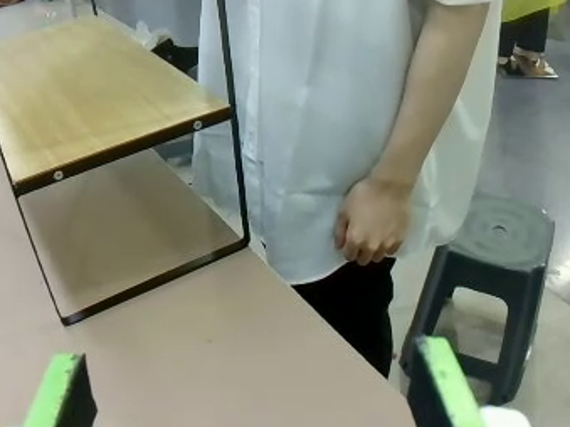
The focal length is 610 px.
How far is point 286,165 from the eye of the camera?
28.69 inches

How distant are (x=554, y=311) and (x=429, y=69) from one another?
1.208 metres

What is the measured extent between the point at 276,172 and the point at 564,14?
12.018ft

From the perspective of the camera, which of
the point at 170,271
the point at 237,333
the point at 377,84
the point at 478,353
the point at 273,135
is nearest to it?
the point at 237,333

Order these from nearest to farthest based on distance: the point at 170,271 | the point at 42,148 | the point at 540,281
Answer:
1. the point at 42,148
2. the point at 170,271
3. the point at 540,281

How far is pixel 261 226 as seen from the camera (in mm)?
796

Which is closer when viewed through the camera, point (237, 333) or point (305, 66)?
point (237, 333)

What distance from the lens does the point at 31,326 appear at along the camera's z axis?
53.6 centimetres

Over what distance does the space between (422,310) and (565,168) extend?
118.2 centimetres

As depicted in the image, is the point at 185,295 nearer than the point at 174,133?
No

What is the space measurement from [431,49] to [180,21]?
2130 mm

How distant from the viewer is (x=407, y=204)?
0.682 m

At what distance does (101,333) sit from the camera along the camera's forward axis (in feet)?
1.743

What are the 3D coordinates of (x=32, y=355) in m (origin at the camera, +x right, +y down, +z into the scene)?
(-0.226, 0.132, 0.507)

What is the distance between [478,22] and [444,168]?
0.189 meters

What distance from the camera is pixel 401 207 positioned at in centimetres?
67.7

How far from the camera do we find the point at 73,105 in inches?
21.72

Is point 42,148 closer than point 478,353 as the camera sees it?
Yes

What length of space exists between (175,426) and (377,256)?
33.2 centimetres

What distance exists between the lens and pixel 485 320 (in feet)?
5.171

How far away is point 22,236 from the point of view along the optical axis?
25.74 inches

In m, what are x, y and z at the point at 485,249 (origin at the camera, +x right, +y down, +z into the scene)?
(0.434, 0.080, 1.267)

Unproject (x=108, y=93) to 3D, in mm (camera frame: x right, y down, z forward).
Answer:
(-173, -118, 570)
